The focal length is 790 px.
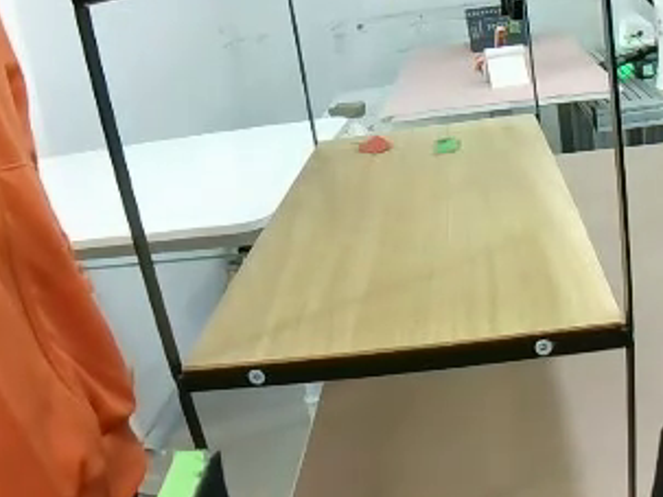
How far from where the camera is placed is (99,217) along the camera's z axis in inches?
49.56

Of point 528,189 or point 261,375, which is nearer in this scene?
point 261,375

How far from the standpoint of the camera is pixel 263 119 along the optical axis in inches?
145.34

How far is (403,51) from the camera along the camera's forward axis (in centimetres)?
349.6

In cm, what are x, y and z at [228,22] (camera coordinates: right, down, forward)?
(-48.3, -103.7, 354.9)

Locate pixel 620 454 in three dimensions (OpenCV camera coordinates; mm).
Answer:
(185, 135, 479)

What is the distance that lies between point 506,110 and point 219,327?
1.611 m

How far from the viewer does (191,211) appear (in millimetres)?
1169

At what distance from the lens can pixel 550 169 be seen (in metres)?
0.520

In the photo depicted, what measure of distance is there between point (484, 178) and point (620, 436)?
19.8cm

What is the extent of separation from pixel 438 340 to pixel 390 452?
0.221 metres

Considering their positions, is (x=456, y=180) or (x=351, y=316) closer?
(x=351, y=316)

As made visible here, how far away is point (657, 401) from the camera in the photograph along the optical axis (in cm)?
52.2

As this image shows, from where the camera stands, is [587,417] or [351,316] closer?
[351,316]

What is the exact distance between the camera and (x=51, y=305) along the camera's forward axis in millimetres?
661

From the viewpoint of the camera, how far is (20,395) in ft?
1.840

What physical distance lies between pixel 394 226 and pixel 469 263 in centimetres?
8.0

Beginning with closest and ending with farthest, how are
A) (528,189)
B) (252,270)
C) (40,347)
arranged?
1. (252,270)
2. (528,189)
3. (40,347)

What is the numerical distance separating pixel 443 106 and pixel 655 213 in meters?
1.173

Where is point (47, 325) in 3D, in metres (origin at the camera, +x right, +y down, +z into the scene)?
(-0.244, 0.066, 0.649)

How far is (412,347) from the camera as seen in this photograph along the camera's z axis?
1.099 ft

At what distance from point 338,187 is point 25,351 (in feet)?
0.895

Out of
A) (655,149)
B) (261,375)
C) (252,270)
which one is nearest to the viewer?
(261,375)
